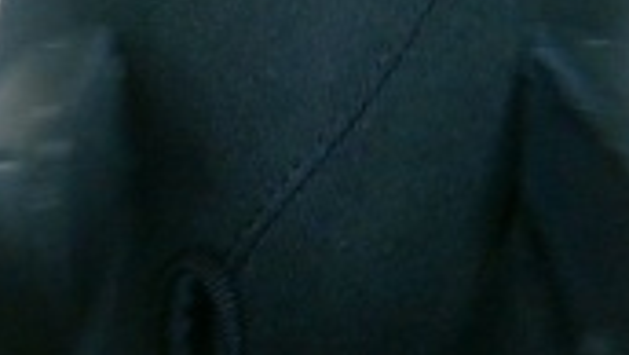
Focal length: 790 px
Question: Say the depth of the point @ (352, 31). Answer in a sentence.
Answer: In this image, the depth of the point @ (352, 31) is roughly 9.3 cm.

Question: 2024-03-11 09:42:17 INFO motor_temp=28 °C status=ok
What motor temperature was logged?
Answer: The logged motor temperature was 28 °C.

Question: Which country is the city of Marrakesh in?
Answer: Morocco

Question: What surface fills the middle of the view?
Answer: Dark, fabric-like material

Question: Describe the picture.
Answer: A dim, blurry close-up shows dark fabric-like material with a diagonal seam-like line leading to a ridged oval, with dark blurry shapes at both sides.

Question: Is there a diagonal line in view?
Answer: Yes, there is.

